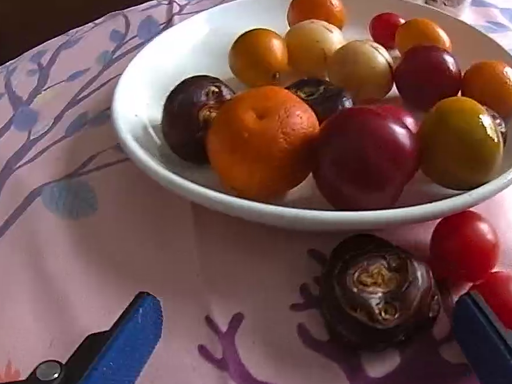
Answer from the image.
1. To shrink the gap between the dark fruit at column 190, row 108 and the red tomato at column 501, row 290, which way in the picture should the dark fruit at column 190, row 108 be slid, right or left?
right
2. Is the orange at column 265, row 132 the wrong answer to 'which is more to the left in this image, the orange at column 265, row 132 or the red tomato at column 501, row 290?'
no
